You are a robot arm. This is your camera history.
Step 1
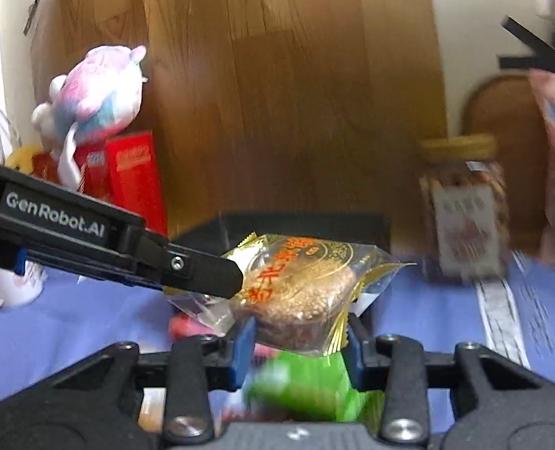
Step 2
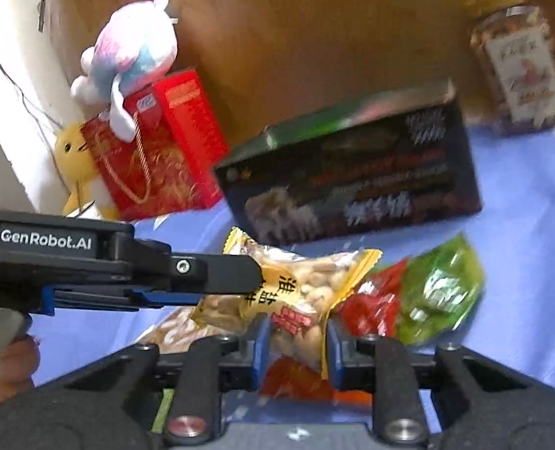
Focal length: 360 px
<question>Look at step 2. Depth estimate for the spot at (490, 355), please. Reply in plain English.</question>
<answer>The depth is 130 mm.</answer>
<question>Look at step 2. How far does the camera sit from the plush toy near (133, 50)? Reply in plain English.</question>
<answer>408 mm from the camera.</answer>
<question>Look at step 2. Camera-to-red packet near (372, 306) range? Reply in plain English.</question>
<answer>That's 163 mm.</answer>
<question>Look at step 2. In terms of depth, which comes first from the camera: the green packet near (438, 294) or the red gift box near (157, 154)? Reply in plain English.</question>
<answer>That would be the green packet.</answer>
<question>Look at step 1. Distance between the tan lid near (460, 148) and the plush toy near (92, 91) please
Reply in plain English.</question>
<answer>Estimated: 433 mm.</answer>
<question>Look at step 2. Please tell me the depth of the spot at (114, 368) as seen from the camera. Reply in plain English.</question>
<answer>It's 76 mm away.</answer>
